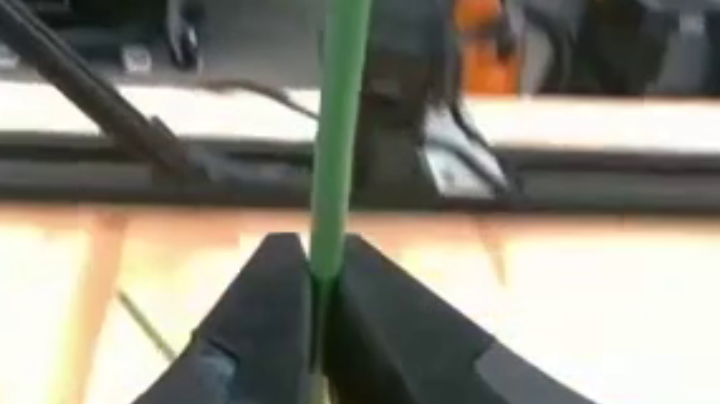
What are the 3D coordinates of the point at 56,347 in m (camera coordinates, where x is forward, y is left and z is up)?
(0.431, 0.164, -0.079)

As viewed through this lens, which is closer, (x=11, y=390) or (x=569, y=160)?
(x=11, y=390)

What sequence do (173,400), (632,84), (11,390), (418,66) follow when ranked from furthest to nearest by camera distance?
1. (632,84)
2. (418,66)
3. (11,390)
4. (173,400)

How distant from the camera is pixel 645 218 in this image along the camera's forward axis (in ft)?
1.971

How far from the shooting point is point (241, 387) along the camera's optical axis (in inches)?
2.58

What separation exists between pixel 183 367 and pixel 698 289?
0.522m

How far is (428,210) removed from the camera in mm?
577

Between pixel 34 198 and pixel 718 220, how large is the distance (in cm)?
47.3

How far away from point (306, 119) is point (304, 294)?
0.574 m

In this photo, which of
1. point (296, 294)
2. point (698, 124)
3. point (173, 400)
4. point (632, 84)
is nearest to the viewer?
point (173, 400)

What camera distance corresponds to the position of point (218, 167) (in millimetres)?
554

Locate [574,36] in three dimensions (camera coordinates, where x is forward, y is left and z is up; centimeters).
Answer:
(237.5, -59.6, 47.1)

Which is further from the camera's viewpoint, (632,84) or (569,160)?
(632,84)

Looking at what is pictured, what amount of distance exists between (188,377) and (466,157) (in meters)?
0.530

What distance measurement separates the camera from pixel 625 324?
50.3 cm

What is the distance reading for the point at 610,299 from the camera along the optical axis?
52.1cm

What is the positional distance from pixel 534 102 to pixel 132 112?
0.363m

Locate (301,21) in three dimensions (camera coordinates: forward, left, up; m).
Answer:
(2.976, 0.219, 0.667)

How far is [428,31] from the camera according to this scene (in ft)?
1.669

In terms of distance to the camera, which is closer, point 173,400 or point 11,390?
point 173,400

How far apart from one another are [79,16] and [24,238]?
2311 mm

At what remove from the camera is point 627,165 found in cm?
62.8

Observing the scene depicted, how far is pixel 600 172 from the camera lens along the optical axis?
0.621 m
